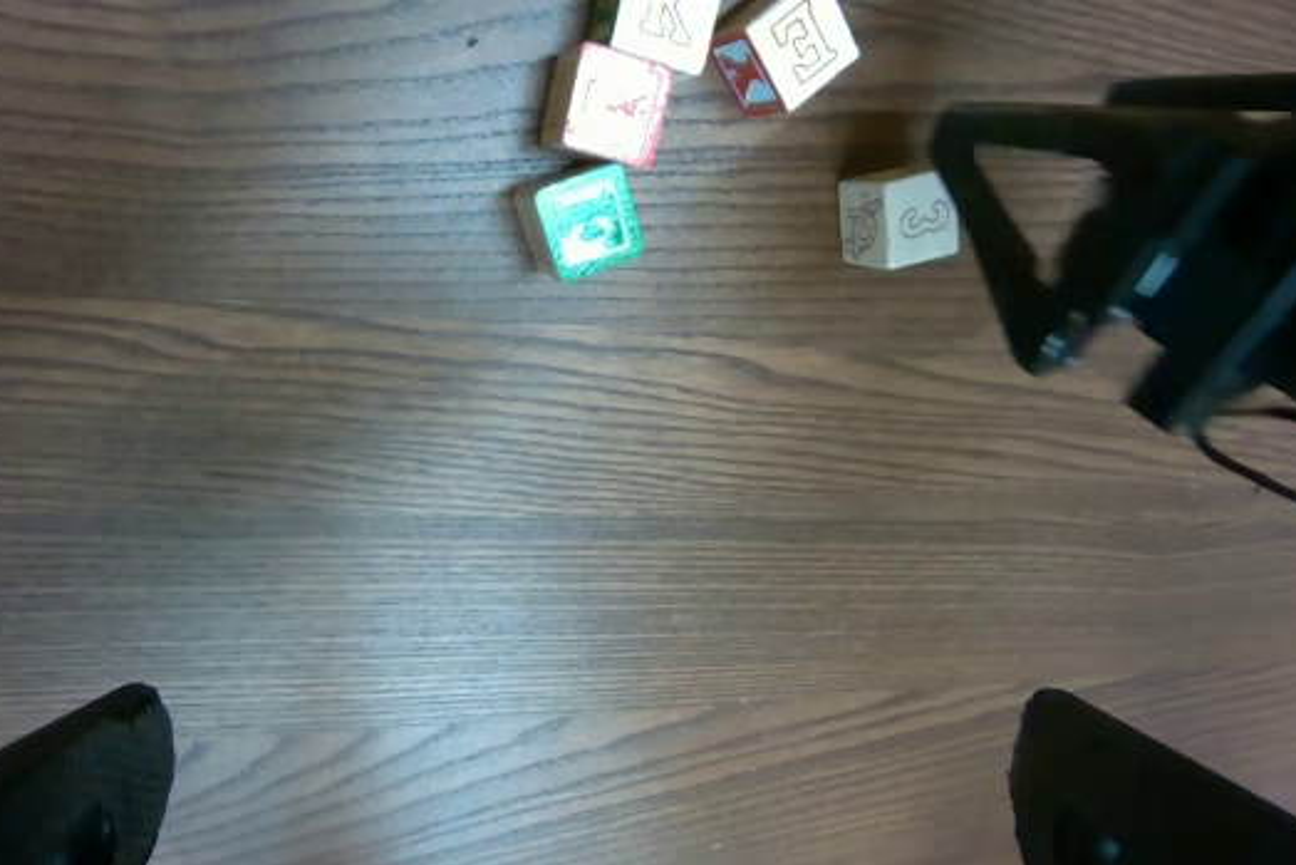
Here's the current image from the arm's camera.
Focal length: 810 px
Depth estimate for the green-bordered block at 581,211, please. (Unit: mm) Just the number.
245
17 millimetres of clearance, enough for the pale block at 613,85? (Y/N)
N
Which is further into the scene, the pale block at 613,85 or the whitish block at 900,211?
whitish block
